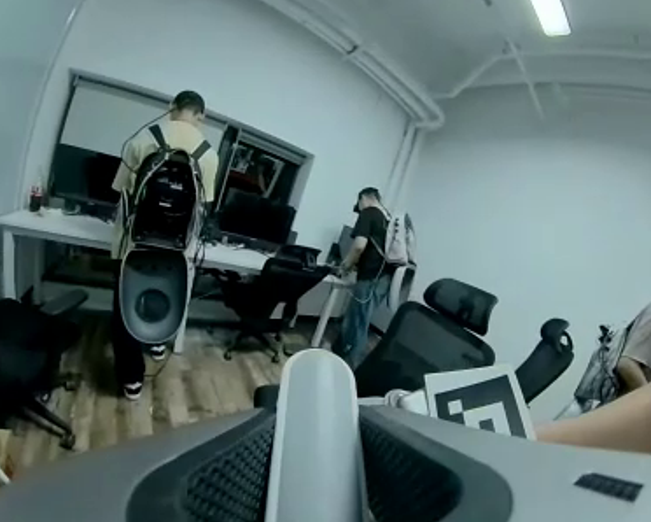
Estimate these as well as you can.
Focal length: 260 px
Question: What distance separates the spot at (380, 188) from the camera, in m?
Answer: Around 3.06 m.

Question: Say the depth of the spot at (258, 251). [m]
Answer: Around 2.24 m.

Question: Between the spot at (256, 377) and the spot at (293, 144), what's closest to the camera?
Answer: The spot at (256, 377).

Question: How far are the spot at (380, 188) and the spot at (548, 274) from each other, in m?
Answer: Around 1.98 m.

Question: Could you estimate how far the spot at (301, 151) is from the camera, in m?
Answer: Around 2.46 m.

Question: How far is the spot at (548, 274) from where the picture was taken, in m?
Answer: Around 1.96 m.

